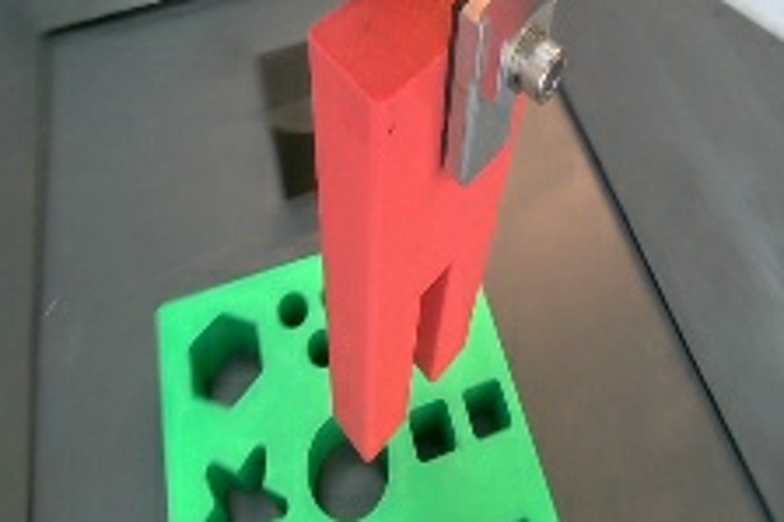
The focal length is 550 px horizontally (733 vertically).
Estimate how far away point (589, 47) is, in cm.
54.2
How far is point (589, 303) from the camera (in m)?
0.458
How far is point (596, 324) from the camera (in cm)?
45.1
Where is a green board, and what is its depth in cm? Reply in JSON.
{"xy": [460, 492], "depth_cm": 34.6}
